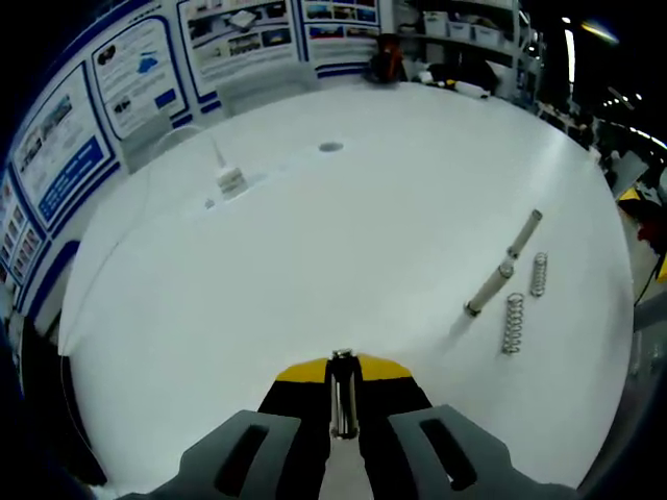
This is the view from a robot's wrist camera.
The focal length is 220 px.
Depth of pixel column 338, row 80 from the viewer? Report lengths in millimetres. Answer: 1725 mm from the camera.
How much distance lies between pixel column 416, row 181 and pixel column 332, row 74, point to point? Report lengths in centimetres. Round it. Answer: I'd say 219 cm.
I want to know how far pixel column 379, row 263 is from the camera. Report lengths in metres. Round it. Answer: 0.19 m or so.
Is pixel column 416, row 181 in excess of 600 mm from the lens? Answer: No.
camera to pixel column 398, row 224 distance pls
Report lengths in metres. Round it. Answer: 0.22 m.
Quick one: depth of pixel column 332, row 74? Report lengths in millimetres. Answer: I'd estimate 1650 mm.
